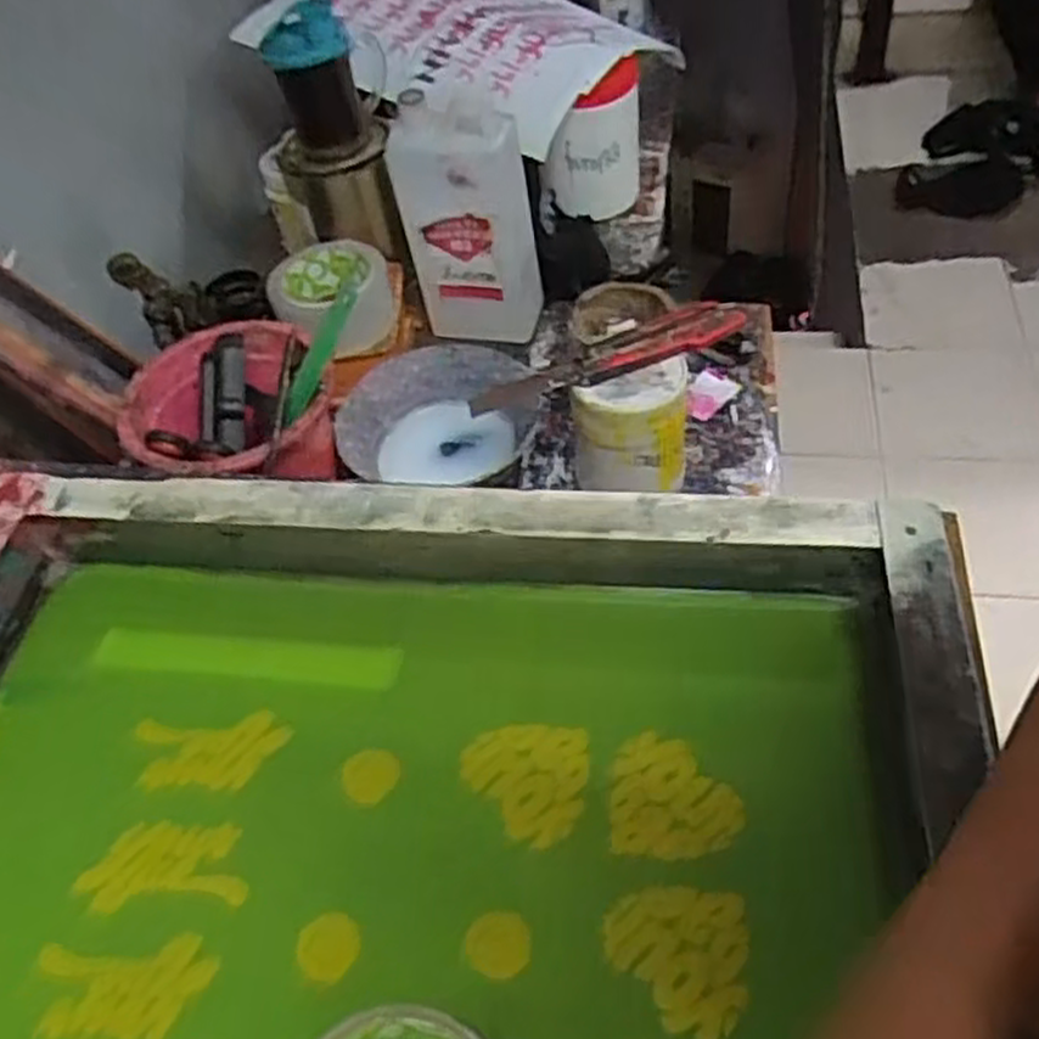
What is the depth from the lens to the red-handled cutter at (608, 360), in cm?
66.1
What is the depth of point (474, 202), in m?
0.78
